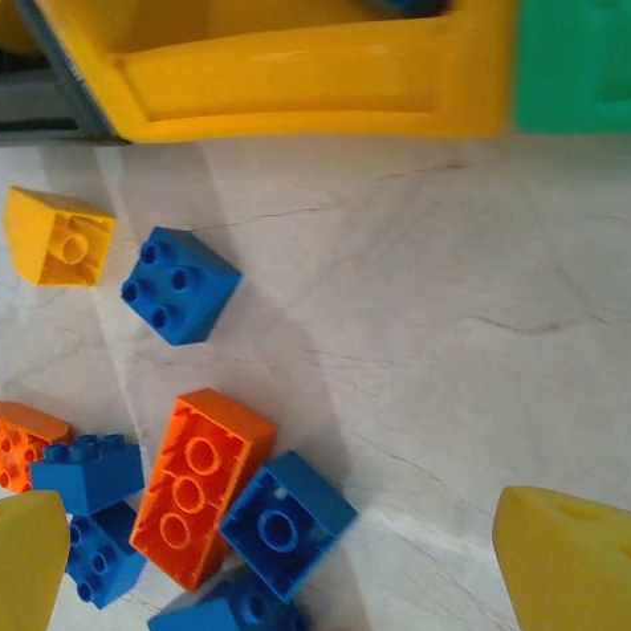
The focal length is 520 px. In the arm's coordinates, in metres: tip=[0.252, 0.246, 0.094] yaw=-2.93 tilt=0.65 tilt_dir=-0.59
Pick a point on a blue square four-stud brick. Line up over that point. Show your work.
Blue square four-stud brick: pixel (180, 285)
Spot straight below the gripper: (401, 427)
Error right in the picture ≈ -0.070 m
Error up in the picture ≈ 0.046 m
Picture right, in the arm's axes = (cos(yaw), sin(yaw)) = (cos(-2.93), sin(-2.93)) = (-0.978, -0.210)
Picture up, in the arm's axes = (-sin(yaw), cos(yaw)) = (0.210, -0.978)
Move = error right × picture right + error up × picture up = -0.070 × (-0.978, -0.210) + 0.046 × (0.210, -0.978) = (0.078, -0.030) m
Target = tip + move = (0.252, 0.246) + (0.078, -0.030) = (0.330, 0.216) m
Distance to move = √(0.078² + (-0.030)²) = 0.084 m
Lined up before moving (within 0.02 m)? 0.084 ≥ 0.02, so no
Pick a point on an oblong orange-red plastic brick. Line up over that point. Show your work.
Oblong orange-red plastic brick: pixel (200, 484)
Spot straight below the gripper: (401, 427)
Error right in the picture ≈ -0.064 m
Error up in the picture ≈ -0.022 m
Picture right, in the arm's axes = (cos(yaw), sin(yaw)) = (cos(-2.93), sin(-2.93)) = (-0.978, -0.210)
Picture up, in the arm's axes = (-sin(yaw), cos(yaw)) = (0.210, -0.978)
Move = error right × picture right + error up × picture up = -0.064 × (-0.978, -0.210) + (-0.022) × (0.210, -0.978) = (0.058, 0.035) m
Target = tip + move = (0.252, 0.246) + (0.058, 0.035) = (0.310, 0.281) m
Distance to move = √(0.058² + 0.035²) = 0.068 m
Lined up before moving (within 0.02 m)? 0.068 ≥ 0.02, so no
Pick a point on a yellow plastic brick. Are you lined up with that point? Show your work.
Yellow plastic brick: pixel (58, 239)
Spot straight below the gripper: (401, 427)
Error right in the picture ≈ -0.125 m
Error up in the picture ≈ 0.066 m
Picture right, in the arm's axes = (cos(yaw), sin(yaw)) = (cos(-2.93), sin(-2.93)) = (-0.978, -0.210)
Picture up, in the arm's axes = (-sin(yaw), cos(yaw)) = (0.210, -0.978)
Move = error right × picture right + error up × picture up = -0.125 × (-0.978, -0.210) + 0.066 × (0.210, -0.978) = (0.136, -0.038) m
Target = tip + move = (0.252, 0.246) + (0.136, -0.038) = (0.388, 0.208) m
Distance to move = √(0.136² + (-0.038)²) = 0.141 m
Lined up (within 0.02 m)? 0.141 ≥ 0.02, so no
